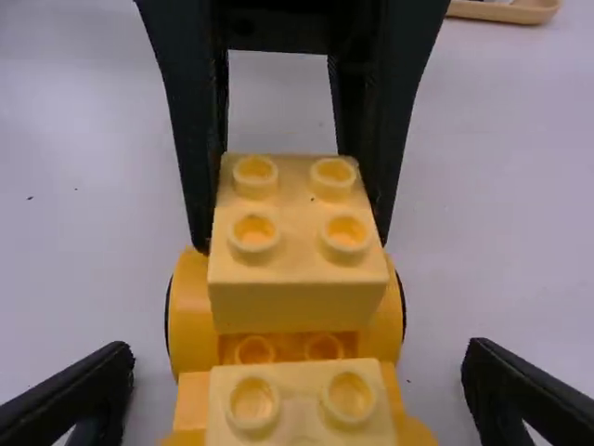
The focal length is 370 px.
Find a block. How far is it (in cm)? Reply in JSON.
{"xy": [298, 260], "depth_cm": 6.6}
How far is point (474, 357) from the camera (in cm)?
8.9
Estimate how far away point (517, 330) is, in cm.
11.9
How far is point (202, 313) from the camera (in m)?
0.084
